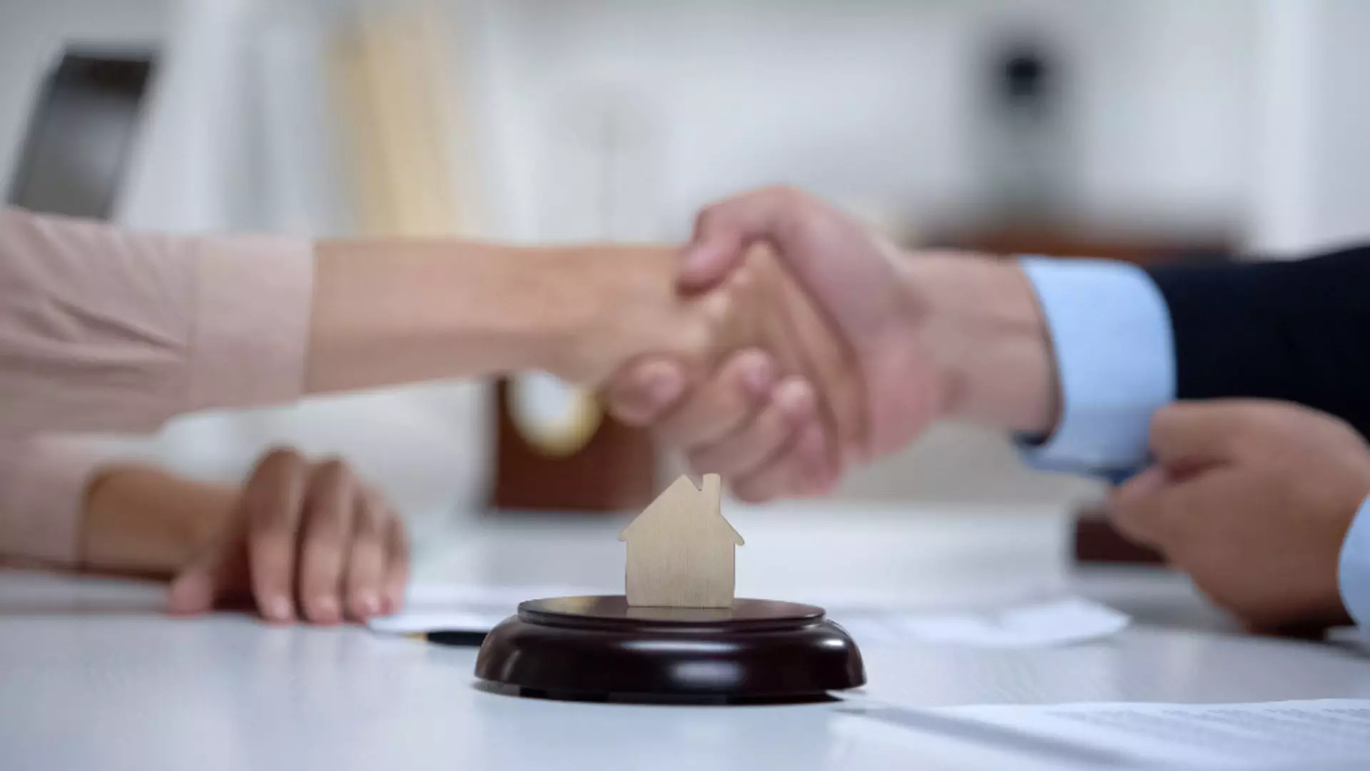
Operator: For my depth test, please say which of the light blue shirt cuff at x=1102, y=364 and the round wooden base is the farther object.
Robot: the light blue shirt cuff
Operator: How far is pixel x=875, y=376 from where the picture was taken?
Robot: around 38.0 inches
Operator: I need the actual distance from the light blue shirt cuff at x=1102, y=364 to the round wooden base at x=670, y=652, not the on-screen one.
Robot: around 15.9 inches
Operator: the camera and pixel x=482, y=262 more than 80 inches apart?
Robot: no
